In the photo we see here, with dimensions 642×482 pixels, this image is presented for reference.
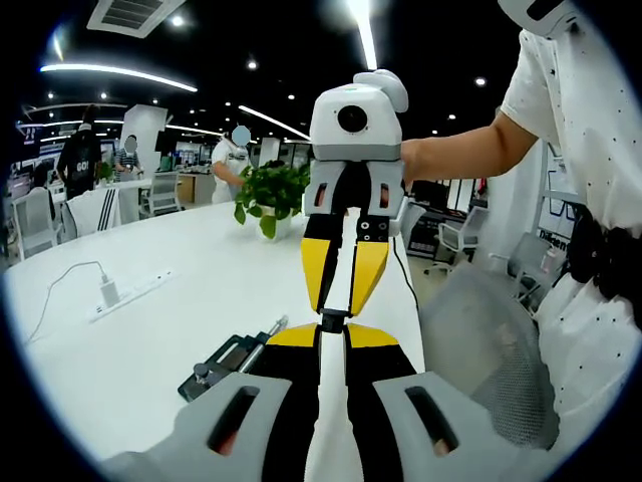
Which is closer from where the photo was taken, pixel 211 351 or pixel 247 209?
pixel 211 351

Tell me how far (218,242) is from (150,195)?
2.640 meters

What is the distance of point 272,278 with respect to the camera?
0.525 m

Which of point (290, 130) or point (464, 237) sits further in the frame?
point (290, 130)

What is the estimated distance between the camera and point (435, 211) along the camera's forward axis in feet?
9.083

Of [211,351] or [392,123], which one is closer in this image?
[392,123]

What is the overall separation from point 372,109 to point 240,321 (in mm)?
387

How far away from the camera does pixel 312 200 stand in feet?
0.552

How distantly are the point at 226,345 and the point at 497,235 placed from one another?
262.4 cm

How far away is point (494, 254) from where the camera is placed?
1789mm

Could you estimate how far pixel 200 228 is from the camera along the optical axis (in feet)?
2.630

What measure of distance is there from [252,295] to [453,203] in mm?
5821

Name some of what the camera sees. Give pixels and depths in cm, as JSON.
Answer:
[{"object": "leafy plant", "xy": [266, 196], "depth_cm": 73.0}]

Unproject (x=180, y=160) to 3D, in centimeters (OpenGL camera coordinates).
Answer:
(-426.0, 210.0, -472.5)

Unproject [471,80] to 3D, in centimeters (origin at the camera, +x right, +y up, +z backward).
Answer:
(228.2, 242.9, -211.7)

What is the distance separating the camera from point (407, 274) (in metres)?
0.660

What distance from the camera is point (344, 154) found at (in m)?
0.175

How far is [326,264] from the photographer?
137mm
